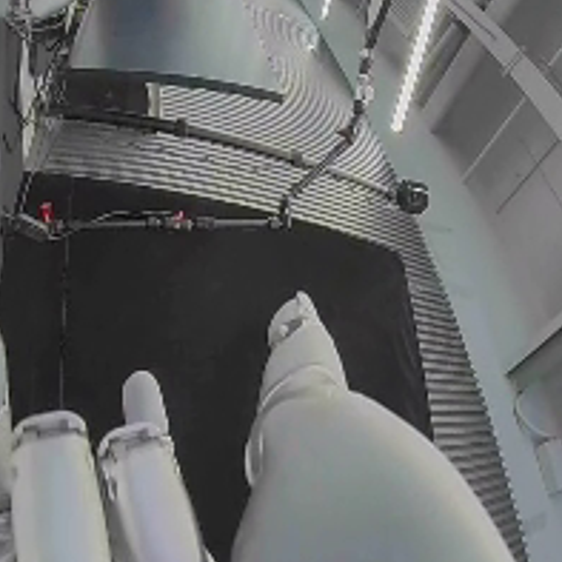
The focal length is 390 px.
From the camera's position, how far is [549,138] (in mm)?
2558

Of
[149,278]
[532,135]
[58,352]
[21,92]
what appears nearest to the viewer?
[21,92]

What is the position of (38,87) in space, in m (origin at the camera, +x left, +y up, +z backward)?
(0.500, 0.364, -0.720)

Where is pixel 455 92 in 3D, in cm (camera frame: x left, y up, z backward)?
(-153.4, 142.9, -326.0)

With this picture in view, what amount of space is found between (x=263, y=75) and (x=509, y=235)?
267.2cm

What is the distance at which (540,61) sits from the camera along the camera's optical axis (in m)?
2.496

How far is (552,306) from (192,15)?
2662 mm

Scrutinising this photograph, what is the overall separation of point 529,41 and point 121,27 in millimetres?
3113

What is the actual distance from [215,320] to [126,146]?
57.2cm

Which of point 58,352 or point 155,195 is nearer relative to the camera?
point 58,352

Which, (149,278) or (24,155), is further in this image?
(149,278)

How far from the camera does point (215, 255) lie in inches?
48.31

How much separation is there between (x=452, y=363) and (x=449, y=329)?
6.55 inches

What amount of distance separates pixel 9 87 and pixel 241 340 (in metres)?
0.782

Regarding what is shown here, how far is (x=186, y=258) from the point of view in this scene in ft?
3.825

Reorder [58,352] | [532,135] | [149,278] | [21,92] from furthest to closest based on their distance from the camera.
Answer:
[532,135] > [149,278] > [58,352] > [21,92]

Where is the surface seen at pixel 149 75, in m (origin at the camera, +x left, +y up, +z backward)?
(0.205, 0.277, -0.597)

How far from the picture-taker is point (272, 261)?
1338 millimetres

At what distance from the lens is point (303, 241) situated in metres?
1.472

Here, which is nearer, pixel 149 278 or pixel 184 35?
pixel 184 35

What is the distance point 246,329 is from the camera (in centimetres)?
114.6

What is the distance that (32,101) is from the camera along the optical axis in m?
0.697

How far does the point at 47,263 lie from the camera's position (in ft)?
3.072
